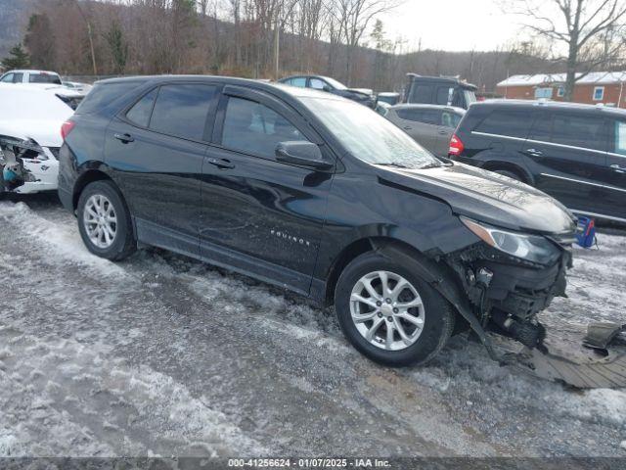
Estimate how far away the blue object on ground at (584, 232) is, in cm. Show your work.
Edges: (585, 217), (585, 248)
True size ≈ 37.7 cm
Size in pixels = 248 - 217 = 31 px
Focal length ≈ 470 px
Distance = focal length · true size / size in pixels = 470 · 37.7 / 31 = 571.6 cm
